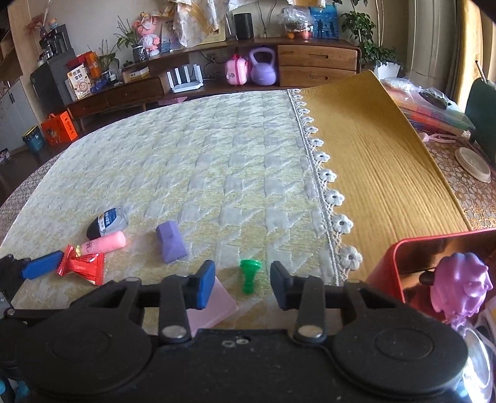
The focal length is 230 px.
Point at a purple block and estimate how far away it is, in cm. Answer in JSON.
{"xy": [170, 241], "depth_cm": 19.1}
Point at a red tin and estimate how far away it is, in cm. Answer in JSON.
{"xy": [434, 257], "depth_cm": 12.3}
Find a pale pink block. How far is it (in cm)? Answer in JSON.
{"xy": [214, 307], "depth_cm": 15.4}
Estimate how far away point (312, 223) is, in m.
0.204
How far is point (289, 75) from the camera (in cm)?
125.4
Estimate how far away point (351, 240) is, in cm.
18.7
